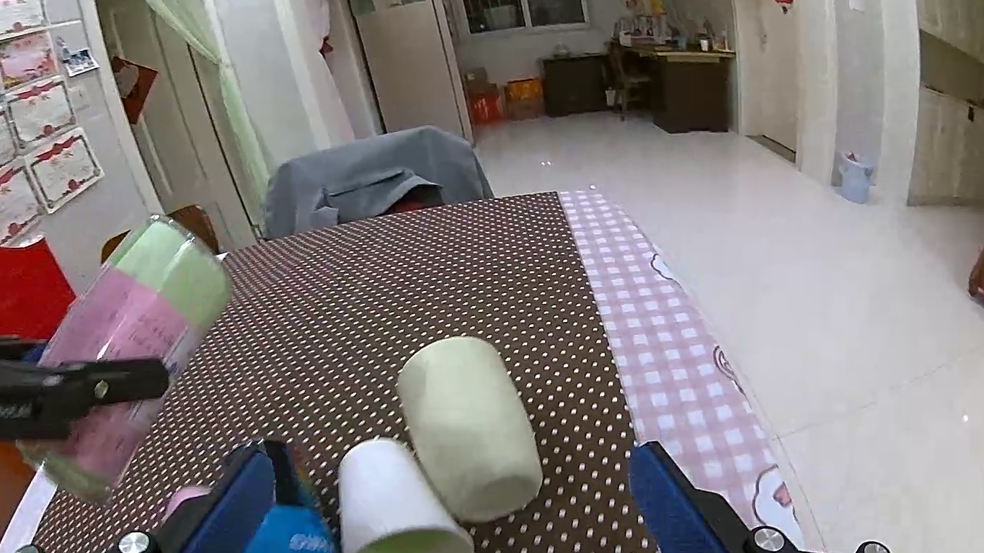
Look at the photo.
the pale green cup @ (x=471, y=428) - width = 3 inches
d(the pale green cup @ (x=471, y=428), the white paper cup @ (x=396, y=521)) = 3 inches
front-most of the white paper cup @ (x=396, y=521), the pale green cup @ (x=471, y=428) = the white paper cup
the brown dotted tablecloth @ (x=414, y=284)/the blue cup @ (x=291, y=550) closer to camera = the blue cup
